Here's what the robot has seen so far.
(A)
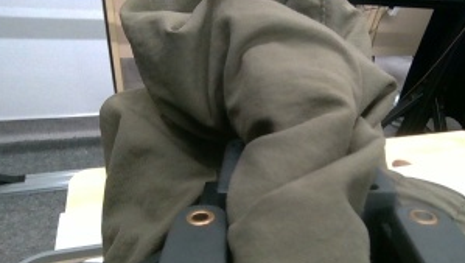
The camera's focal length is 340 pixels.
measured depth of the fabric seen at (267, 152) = 8.0 cm
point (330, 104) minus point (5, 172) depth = -121.1 cm
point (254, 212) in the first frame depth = 7.0 cm
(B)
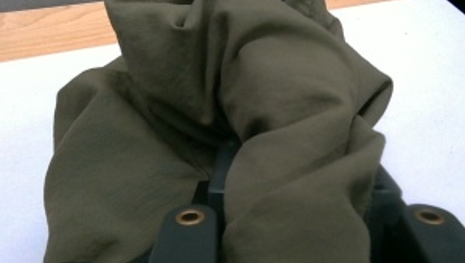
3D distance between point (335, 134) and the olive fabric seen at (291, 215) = 2.5 cm
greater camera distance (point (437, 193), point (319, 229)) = point (437, 193)
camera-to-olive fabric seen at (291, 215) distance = 6.7 cm
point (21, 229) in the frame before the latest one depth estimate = 110.3 cm
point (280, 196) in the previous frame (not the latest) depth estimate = 6.9 cm
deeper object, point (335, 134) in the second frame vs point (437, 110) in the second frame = point (437, 110) in the second frame
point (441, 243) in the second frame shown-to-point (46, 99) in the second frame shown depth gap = 19.2 cm
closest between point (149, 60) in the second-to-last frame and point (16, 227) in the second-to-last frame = point (149, 60) in the second-to-last frame
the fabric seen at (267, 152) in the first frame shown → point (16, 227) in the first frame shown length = 127.9 cm
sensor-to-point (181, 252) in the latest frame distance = 6.4 cm
